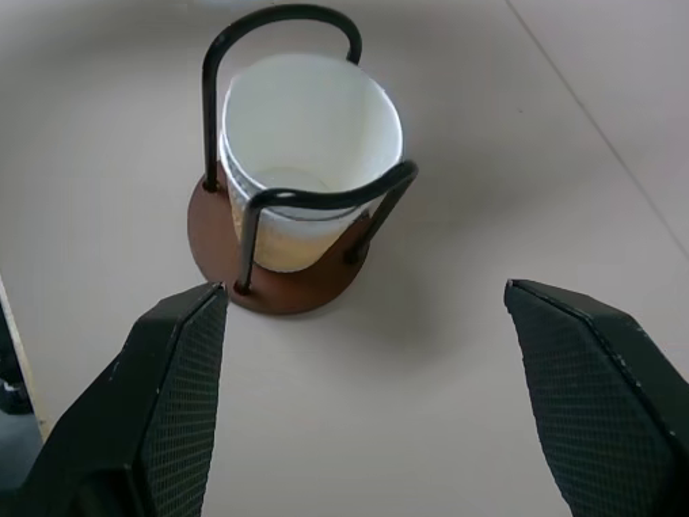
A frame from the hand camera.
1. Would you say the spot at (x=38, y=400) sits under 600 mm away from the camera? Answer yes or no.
Yes
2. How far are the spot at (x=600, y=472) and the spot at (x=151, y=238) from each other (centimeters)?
About 26.7 cm
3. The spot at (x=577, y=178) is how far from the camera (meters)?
About 0.383 m
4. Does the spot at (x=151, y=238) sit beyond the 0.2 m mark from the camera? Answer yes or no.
Yes
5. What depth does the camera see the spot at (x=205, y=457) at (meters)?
About 0.085 m
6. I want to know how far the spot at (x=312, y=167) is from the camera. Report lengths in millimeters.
About 272 mm
